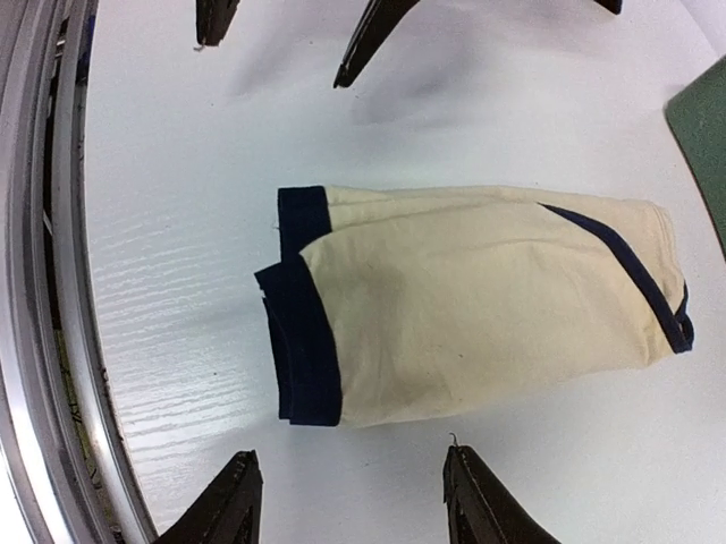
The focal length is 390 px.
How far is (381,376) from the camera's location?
0.421 ft

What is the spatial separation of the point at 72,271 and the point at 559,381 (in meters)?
0.199

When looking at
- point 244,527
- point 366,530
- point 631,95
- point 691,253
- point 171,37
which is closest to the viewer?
point 244,527

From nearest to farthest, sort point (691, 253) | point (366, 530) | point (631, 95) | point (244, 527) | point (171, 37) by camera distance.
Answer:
point (244, 527)
point (366, 530)
point (171, 37)
point (691, 253)
point (631, 95)

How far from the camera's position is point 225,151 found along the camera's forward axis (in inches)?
5.47

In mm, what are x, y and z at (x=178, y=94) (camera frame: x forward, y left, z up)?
(140, 73, 74)

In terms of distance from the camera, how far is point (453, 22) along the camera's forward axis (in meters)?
0.183

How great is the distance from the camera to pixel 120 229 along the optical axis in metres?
0.124

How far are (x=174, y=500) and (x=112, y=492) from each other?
0.076 feet

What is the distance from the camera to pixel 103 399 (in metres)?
0.112

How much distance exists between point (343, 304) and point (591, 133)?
0.179 m

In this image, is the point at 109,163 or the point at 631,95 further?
the point at 631,95

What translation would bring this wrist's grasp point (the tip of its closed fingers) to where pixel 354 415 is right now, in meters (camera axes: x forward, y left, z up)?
(0.032, 0.000, 0.004)

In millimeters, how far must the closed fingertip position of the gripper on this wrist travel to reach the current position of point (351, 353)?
43

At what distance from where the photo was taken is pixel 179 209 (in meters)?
0.131

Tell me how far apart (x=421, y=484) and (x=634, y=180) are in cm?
20.7

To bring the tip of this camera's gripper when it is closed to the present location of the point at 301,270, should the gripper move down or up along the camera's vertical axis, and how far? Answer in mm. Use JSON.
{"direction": "up", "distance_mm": 53}

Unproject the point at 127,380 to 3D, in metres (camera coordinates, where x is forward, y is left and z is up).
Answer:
(0.114, 0.078, -0.037)

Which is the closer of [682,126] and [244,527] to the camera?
[244,527]

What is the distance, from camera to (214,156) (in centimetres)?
13.8

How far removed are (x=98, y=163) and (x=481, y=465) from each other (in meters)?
0.164

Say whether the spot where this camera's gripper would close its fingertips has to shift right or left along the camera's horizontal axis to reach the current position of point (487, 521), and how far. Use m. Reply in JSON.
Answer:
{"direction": "right", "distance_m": 0.027}

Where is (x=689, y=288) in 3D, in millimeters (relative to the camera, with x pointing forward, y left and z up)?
(186, -213, -10)

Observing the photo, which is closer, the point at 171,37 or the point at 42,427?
the point at 42,427

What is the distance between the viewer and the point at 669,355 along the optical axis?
0.169m

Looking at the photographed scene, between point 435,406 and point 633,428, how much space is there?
0.399 ft

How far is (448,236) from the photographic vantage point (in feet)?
0.466
